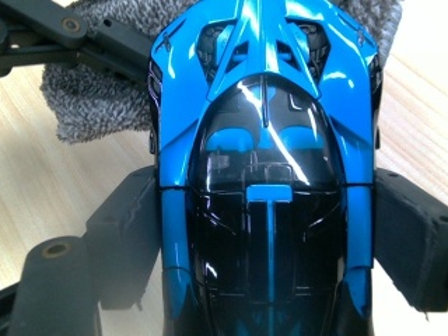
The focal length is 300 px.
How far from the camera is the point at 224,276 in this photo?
0.234 feet

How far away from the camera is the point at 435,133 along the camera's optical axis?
17.9 cm

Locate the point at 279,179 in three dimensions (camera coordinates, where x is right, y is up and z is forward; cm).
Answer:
(1.3, -0.3, 7.2)

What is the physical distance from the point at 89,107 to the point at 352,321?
122 mm

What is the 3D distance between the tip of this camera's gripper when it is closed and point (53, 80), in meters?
0.097

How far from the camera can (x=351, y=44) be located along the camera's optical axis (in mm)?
76

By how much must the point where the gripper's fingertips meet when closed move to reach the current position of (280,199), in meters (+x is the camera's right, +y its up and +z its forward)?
(0.001, 0.001, -0.041)

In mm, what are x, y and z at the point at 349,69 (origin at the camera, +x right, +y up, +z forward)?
(32, 25, 75)

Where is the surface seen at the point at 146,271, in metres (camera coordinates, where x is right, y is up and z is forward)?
(-0.019, -0.026, 0.077)

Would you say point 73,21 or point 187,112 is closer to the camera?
point 187,112

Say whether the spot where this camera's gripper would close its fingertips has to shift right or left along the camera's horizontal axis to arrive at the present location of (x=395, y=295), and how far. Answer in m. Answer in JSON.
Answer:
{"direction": "right", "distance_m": 0.074}

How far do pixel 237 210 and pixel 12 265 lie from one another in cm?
18.0

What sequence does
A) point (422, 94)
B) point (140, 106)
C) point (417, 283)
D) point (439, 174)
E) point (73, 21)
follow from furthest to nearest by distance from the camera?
point (422, 94), point (439, 174), point (140, 106), point (73, 21), point (417, 283)

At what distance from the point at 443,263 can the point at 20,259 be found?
0.213 metres

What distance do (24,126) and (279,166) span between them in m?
0.223

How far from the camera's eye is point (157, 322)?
0.528 ft

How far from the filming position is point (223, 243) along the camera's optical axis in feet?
0.237

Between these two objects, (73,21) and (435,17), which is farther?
(435,17)

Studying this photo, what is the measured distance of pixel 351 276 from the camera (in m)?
0.073

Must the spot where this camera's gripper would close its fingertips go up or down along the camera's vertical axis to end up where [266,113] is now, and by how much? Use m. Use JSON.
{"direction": "up", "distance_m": 0.022}

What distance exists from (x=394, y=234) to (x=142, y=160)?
161 millimetres

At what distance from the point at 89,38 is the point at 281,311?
0.105 m

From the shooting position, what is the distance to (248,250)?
7.0 centimetres

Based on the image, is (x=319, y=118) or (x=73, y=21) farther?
(x=73, y=21)

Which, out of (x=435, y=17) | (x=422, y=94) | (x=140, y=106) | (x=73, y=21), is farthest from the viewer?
(x=435, y=17)

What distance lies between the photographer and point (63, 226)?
19.0 cm

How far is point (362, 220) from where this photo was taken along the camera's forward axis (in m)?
0.075
